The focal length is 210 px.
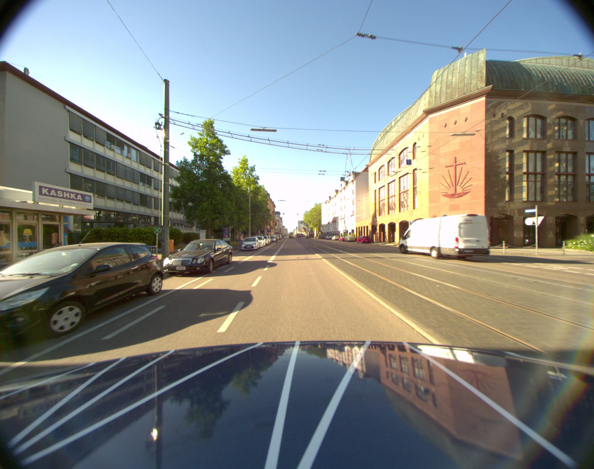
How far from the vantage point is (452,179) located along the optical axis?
23.1 metres

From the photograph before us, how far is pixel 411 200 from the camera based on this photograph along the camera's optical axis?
94.9ft

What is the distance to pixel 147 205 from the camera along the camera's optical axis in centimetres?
3398

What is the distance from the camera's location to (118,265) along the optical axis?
15.8 feet

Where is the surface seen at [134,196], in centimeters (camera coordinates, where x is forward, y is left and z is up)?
(3118, 2440, 604)

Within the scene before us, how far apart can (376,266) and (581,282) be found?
6.68 metres

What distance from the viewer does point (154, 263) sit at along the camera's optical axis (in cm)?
594

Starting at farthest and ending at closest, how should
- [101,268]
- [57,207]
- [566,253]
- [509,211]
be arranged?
1. [509,211]
2. [566,253]
3. [57,207]
4. [101,268]

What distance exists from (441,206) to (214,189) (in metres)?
25.7

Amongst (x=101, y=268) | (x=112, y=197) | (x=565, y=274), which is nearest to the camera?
(x=101, y=268)

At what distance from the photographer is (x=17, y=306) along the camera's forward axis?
3.04 meters

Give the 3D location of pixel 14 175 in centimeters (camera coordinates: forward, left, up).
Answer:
(1764, 2399, 513)

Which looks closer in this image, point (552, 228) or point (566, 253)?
point (566, 253)

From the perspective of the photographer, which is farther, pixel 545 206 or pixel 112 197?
pixel 112 197

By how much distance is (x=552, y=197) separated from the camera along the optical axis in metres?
22.2

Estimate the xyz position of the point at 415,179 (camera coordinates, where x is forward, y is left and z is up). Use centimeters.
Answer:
(2808, -1579, 767)

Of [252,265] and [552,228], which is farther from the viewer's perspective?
[552,228]

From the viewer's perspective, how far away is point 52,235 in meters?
12.7

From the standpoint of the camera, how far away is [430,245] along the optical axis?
45.2ft

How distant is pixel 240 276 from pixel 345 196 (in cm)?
5829

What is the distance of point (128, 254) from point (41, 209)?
413 inches

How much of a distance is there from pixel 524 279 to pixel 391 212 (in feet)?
97.2

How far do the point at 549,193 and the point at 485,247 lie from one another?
21299 mm
